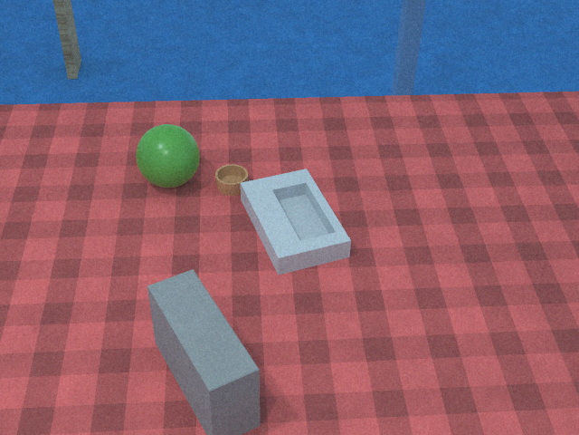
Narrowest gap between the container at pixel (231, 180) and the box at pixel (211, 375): 0.182 m
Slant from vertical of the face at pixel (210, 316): 90°
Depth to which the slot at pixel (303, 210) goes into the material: 0.016 m
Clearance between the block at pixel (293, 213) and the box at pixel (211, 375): 0.096 m
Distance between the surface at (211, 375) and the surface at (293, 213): 0.272 m
